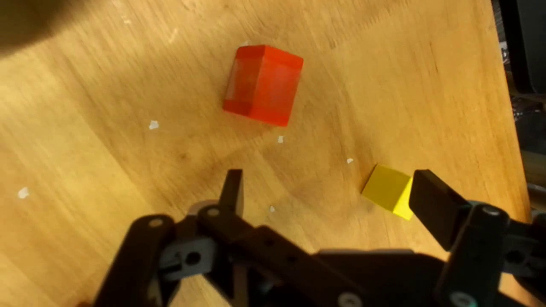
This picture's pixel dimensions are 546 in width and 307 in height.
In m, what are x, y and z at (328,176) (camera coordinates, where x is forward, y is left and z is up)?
(0.233, -0.040, -0.016)

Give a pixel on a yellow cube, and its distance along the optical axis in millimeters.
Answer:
[386,187], 232 millimeters

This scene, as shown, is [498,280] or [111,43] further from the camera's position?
[111,43]

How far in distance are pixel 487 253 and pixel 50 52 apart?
0.205 metres

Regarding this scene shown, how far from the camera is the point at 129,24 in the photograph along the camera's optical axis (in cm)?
17.0

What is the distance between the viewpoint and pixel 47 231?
17.8 centimetres

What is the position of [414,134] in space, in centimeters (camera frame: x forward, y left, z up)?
(25.2, -11.3, 1.6)

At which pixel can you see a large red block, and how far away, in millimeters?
[266, 87], 169 millimeters

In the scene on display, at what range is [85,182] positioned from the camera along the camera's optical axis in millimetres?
179

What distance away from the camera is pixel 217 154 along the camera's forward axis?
0.202 metres

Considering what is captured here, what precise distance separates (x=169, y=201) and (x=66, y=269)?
7.0 cm

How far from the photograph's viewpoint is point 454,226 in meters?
0.127

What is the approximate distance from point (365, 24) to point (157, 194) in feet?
0.588

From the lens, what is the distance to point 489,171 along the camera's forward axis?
29.0cm

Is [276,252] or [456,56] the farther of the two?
[456,56]

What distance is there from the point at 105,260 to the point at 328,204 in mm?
154

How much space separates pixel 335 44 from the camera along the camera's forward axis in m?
0.212

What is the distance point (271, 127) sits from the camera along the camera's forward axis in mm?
210
